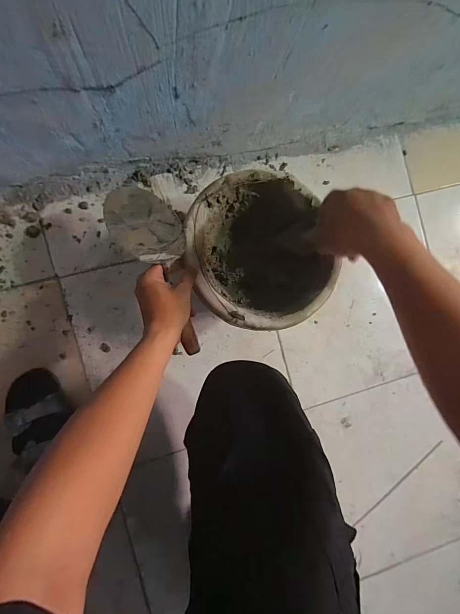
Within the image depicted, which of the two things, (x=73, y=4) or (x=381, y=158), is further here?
(x=381, y=158)

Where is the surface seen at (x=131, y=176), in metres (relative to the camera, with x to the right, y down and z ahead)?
(-0.199, -0.264, 0.616)

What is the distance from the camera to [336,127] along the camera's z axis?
645 millimetres

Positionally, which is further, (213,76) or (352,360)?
(352,360)

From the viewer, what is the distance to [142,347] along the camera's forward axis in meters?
0.36

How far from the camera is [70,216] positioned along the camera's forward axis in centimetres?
60.5

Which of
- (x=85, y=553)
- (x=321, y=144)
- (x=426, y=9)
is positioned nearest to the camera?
(x=85, y=553)

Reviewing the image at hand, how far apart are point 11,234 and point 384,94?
758 mm

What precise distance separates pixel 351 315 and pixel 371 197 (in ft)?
1.27

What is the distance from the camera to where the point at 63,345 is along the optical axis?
59.8 cm

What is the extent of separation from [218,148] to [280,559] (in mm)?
664

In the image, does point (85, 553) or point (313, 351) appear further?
point (313, 351)

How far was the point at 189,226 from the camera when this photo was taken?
479mm

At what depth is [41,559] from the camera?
20.6 cm

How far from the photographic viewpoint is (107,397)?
0.30 meters

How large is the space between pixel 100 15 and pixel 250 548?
0.59 m

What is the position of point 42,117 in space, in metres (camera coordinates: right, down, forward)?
(-0.256, -0.258, 0.417)

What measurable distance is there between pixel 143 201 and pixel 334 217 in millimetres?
298

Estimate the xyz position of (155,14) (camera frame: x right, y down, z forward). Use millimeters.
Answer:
(-77, -301, 315)

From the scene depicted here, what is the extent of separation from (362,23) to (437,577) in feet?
3.63

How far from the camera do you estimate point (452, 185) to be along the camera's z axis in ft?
2.35

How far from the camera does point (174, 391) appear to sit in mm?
629

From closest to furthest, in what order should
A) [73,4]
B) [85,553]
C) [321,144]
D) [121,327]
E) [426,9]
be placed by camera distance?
[85,553], [73,4], [426,9], [121,327], [321,144]
